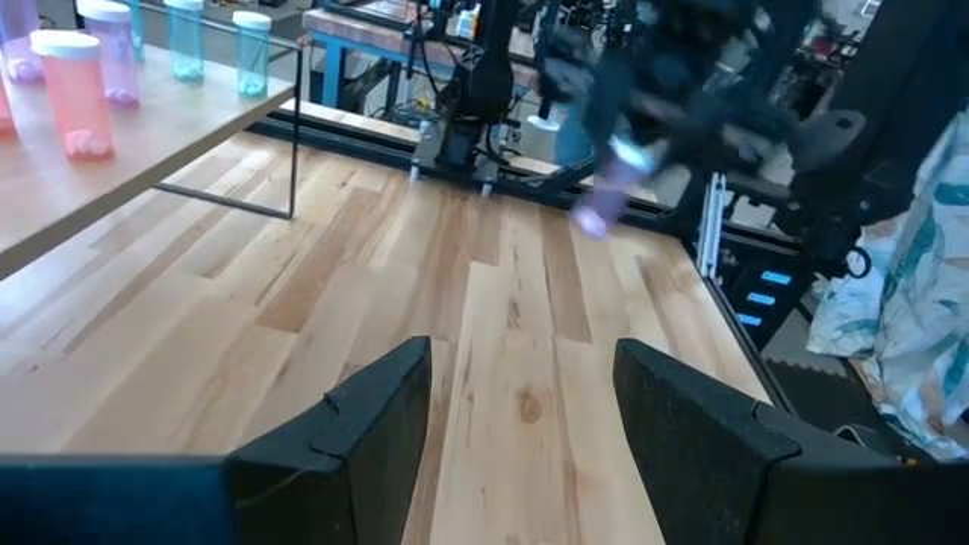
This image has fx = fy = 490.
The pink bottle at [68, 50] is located 292 millimeters from the end effector's fingertips.
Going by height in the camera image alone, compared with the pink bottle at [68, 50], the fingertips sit lower.
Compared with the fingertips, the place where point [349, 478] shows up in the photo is lower.
